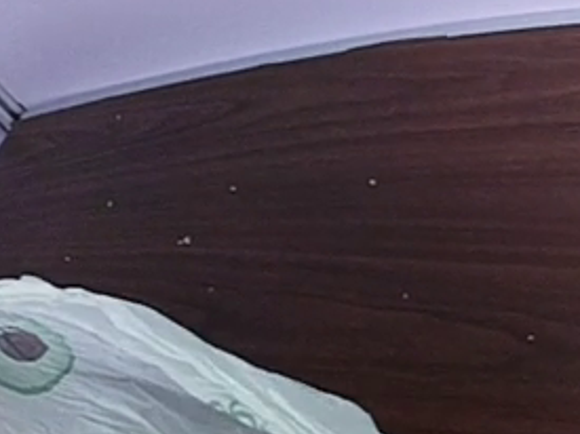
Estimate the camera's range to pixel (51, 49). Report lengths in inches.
28.2
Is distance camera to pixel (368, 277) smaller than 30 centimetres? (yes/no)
No
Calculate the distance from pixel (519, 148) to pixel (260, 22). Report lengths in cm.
27.8
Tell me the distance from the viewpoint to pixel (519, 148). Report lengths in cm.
40.1
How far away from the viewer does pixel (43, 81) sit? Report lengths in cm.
76.4
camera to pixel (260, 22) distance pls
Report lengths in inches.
23.3
